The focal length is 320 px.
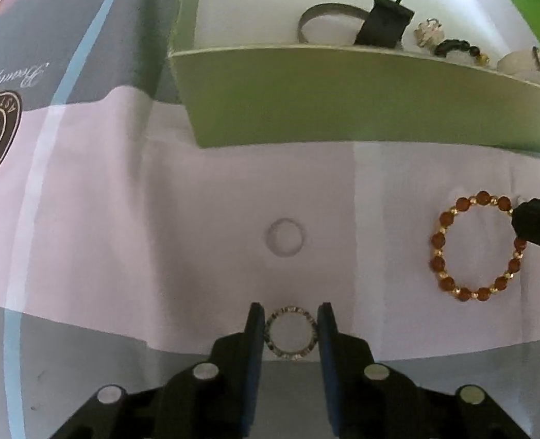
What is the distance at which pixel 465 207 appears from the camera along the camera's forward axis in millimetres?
157

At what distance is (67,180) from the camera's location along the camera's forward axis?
0.15 metres

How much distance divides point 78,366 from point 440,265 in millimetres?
198

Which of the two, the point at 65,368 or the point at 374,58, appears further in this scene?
the point at 65,368

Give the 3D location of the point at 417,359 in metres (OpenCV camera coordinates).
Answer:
(0.075, 0.072, 0.139)

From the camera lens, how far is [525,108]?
0.404ft

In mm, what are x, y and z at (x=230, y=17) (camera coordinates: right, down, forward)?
(-30, -141, 189)

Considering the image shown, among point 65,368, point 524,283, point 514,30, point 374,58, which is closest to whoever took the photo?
point 374,58

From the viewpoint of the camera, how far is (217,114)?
0.439 feet

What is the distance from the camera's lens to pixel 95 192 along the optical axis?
0.505ft

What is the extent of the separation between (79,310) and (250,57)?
142 mm

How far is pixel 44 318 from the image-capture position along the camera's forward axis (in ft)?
0.44

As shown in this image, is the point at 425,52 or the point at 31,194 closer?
the point at 31,194

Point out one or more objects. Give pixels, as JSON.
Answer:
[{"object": "small sparkly ring", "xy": [291, 340]}, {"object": "thin plain ring", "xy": [286, 237]}]

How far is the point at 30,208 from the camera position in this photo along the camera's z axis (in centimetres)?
15.0

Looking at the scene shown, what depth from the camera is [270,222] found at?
154 mm

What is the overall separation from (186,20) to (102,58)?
0.10 meters

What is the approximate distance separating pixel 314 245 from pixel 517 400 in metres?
0.17
